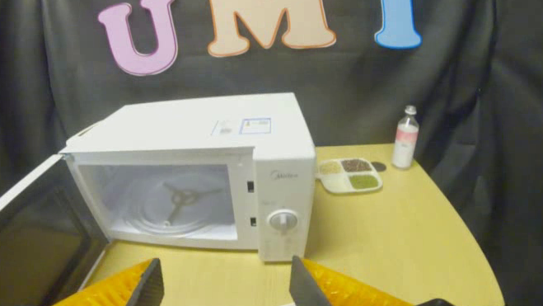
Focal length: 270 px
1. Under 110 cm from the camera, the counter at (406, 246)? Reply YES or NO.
YES
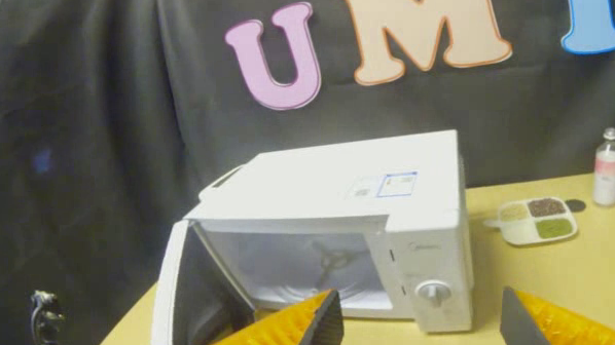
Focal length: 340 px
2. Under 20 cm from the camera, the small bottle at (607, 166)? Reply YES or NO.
NO
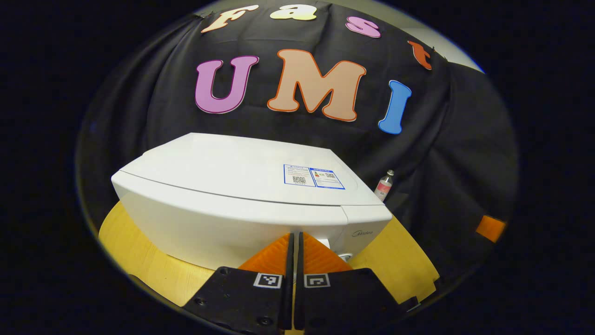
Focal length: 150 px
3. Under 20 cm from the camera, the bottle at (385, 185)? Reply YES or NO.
NO
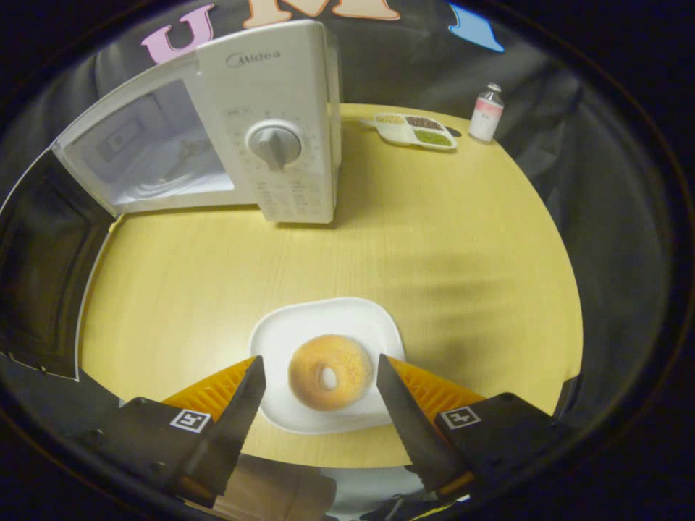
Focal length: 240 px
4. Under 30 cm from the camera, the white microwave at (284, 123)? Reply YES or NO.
YES
